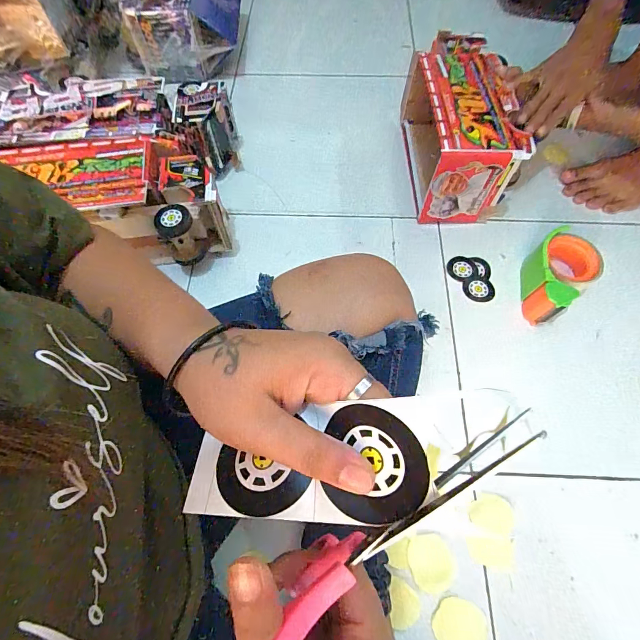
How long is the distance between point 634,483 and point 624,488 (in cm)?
1.5

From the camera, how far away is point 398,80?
0.800m

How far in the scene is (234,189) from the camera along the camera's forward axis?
658mm

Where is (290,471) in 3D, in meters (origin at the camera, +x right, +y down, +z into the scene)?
(-0.013, 0.067, 0.160)

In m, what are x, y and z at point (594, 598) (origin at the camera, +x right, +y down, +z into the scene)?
(0.295, 0.298, 0.388)

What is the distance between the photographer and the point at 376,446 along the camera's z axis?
0.491 ft

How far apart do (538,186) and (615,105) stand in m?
0.145

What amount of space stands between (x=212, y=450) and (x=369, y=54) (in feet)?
3.621

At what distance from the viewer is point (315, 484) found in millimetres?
155

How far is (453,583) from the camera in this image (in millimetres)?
393

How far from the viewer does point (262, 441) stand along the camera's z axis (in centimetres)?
14.9

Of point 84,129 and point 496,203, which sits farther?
point 496,203

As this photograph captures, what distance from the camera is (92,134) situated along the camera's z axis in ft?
1.738

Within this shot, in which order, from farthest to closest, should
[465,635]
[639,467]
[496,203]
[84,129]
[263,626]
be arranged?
[496,203] > [84,129] > [639,467] > [465,635] > [263,626]

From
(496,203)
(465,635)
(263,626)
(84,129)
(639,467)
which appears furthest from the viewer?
(496,203)

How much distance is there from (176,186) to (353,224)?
0.941 feet

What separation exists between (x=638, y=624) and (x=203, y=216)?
70.7 cm

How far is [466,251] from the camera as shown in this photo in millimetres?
623

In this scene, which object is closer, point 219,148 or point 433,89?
point 433,89

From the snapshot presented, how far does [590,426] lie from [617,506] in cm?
9.2

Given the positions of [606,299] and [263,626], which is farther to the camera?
[606,299]

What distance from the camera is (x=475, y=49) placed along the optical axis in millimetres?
638

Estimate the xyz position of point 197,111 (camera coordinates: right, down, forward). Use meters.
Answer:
(-0.193, -0.327, 0.568)
